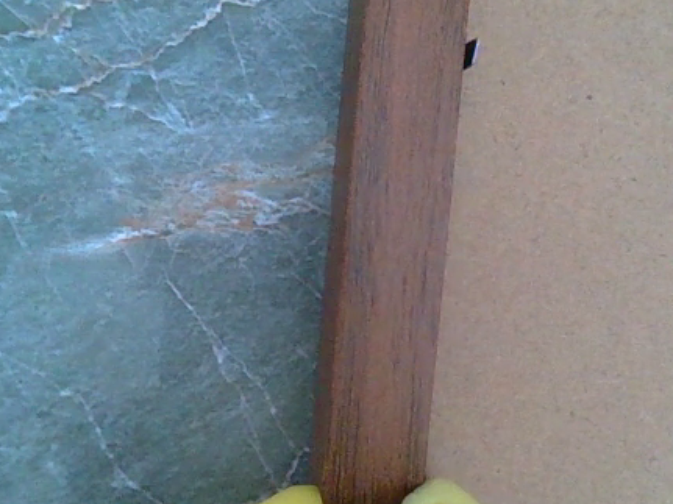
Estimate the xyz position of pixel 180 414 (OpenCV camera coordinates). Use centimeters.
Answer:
(-2.5, 2.6, 9.6)

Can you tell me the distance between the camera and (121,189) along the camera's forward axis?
95 millimetres

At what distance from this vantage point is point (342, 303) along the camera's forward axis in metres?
0.09

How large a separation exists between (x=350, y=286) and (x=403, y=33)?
1.44 inches

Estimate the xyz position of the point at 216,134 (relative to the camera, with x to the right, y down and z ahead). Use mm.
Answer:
(-19, -18, 97)

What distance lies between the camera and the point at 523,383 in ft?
0.34

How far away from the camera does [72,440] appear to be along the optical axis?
0.09 meters

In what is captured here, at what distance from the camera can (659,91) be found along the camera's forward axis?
0.11 metres

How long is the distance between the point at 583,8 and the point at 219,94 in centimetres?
6.3

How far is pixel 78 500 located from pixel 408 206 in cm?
6.8

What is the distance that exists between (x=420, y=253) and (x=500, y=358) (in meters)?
0.03

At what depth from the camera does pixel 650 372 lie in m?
0.11

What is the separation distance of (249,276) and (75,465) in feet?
0.13

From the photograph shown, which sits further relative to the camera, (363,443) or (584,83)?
(584,83)

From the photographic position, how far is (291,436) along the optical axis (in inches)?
3.88

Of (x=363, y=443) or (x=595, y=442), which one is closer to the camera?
(x=363, y=443)

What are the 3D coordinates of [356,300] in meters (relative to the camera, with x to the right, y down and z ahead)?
(0.003, 0.007, 0.085)

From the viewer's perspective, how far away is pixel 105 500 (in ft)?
0.31

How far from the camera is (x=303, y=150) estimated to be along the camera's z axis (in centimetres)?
9.9

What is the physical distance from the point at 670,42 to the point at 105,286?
0.10 meters
